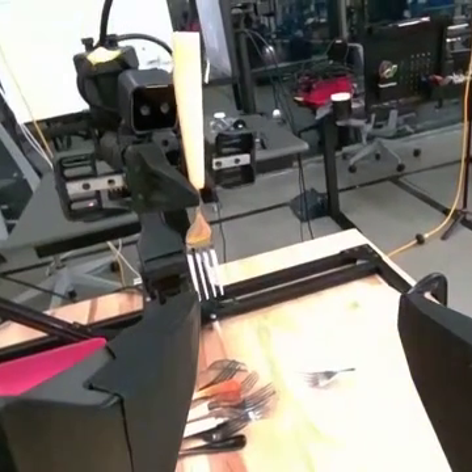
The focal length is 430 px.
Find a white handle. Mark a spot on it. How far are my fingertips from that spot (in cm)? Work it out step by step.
Where the fingertips would meet: pixel (311, 307), depth: about 10.9 cm
White handle: pixel (185, 39), depth: about 30.6 cm
Ahead = object depth - fingertip depth = 30.6 - 10.9 = 19.7 cm
Right of the fingertips: about -7.2 cm
Down from the fingertips: about -16.0 cm
Distance = sqrt(ahead^2 + right^2 + down^2) = sqrt(19.7^2 + (-7.2)^2 + (-16.0)^2) = 26.4 cm
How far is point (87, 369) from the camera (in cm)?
6.4
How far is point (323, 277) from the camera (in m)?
0.783
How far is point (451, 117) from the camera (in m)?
4.049
